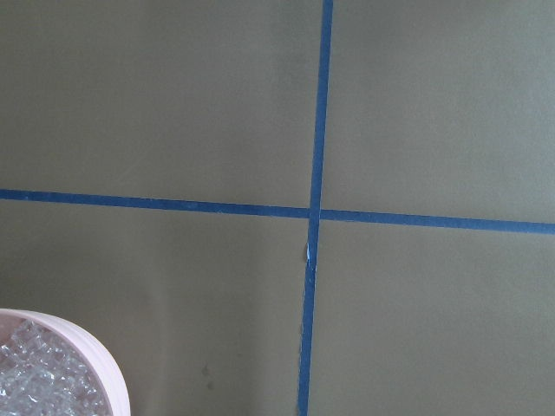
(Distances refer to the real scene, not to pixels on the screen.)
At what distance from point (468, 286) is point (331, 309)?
0.13m

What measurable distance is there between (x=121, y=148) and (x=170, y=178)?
0.06 metres

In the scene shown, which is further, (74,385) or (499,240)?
(499,240)

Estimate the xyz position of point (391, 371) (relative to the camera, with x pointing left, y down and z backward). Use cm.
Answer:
(-10.6, 15.5, -37.8)

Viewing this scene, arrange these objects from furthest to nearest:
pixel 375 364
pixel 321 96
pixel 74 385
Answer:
pixel 321 96 > pixel 375 364 > pixel 74 385

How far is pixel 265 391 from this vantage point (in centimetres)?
38.0

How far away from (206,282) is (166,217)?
0.08 m

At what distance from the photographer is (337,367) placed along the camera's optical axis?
0.38 meters

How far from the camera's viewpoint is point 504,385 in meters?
0.37

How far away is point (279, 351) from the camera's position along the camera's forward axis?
1.256 feet

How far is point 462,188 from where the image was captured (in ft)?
1.28

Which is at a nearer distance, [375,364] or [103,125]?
[375,364]

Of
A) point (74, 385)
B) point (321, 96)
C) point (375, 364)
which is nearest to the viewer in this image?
point (74, 385)

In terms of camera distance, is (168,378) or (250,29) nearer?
(168,378)

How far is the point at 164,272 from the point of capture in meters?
0.39

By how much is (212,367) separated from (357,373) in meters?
0.14

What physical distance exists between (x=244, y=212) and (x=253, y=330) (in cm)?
11.4

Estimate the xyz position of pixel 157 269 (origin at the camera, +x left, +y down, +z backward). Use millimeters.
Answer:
(119, 62, -394)

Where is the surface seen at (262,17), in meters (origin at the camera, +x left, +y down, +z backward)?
(0.017, -0.196, -0.414)

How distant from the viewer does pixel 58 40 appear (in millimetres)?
421

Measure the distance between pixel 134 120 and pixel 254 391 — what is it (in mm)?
293

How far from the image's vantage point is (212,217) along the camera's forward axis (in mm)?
397

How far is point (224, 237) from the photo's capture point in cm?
39.5
